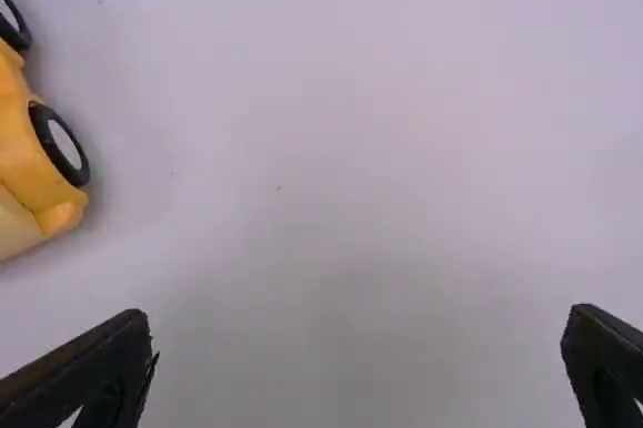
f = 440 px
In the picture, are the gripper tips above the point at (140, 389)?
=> yes
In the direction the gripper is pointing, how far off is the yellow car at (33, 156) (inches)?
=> 1.4
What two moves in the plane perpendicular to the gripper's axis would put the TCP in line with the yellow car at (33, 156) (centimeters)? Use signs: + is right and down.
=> (-8.7, -2.6)
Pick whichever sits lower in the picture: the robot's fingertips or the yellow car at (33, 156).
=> the robot's fingertips
